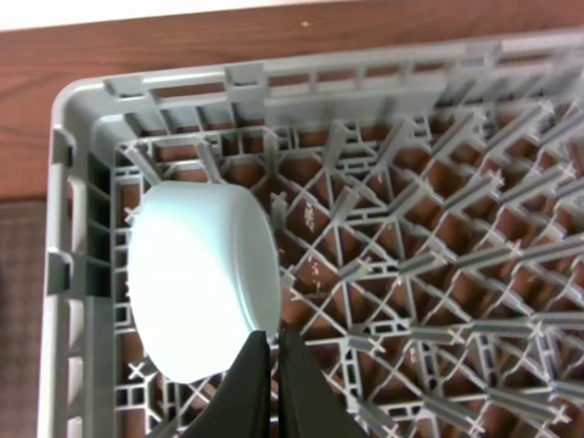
Please determine how far apart the point at (325, 138) and the point at (189, 119) are. Measure in inches. Just the number.
5.2
Please tell me the depth of the point at (422, 125) as seen from the camera. Measure in inches. Just the number.
15.3
What distance is the point at (565, 28) from the camera at? Measure in inches. Just the number.
17.5
If I drew a straight line from the point at (232, 192) to the point at (84, 232), how long would it be? Measure in inches. Just the number.
6.2
